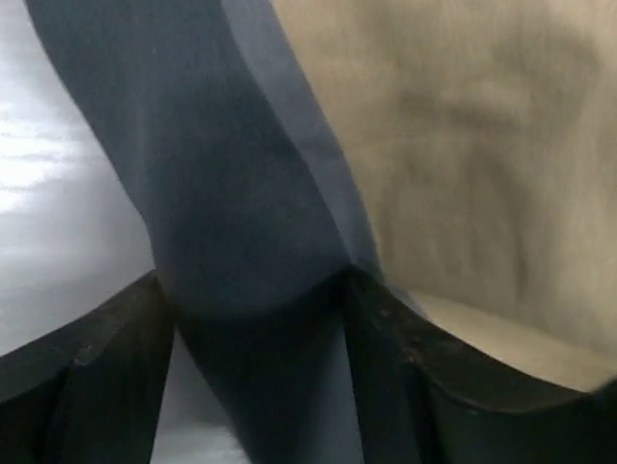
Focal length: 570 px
Question: Along the viewing direction, how far away is the point at column 291, row 373 in m? Leave out the unit.
Answer: 0.145

Question: Estimate the distance from the camera to the point at column 351, row 463. Report lengths in m. Leave out the unit.
Answer: 0.153

Question: Of the point at column 524, row 161 and the point at column 250, row 147, which has the smaller depth?
Answer: point at column 250, row 147

